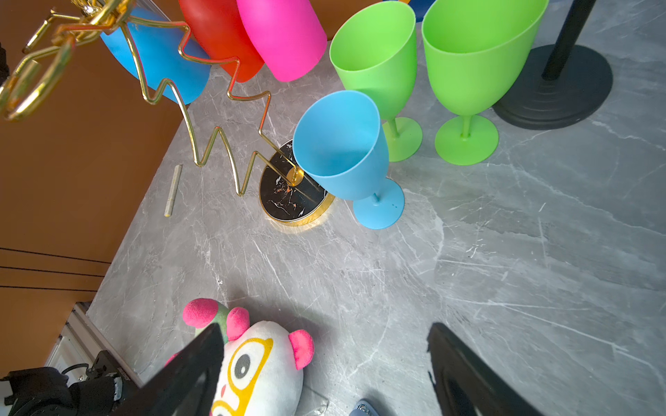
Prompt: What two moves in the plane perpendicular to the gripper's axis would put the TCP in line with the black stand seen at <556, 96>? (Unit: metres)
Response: Shift 0.273 m to the right and 0.068 m up.

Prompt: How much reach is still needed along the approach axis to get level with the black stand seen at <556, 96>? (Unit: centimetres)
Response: Approx. 23.0 cm.

